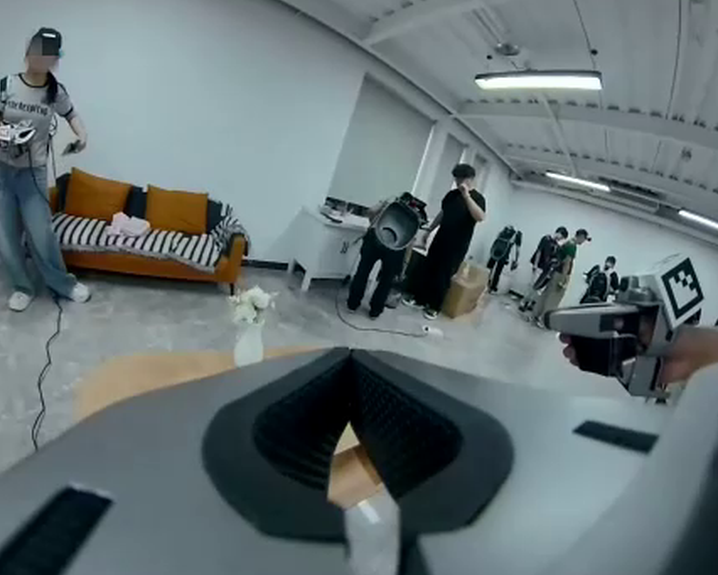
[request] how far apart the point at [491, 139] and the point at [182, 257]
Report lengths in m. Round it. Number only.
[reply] 5.0
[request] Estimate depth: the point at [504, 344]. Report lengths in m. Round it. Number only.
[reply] 2.9
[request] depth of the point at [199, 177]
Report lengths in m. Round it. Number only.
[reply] 1.9
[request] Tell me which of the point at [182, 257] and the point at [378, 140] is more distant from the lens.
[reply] point at [378, 140]
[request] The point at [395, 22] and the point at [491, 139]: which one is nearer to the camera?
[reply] point at [395, 22]
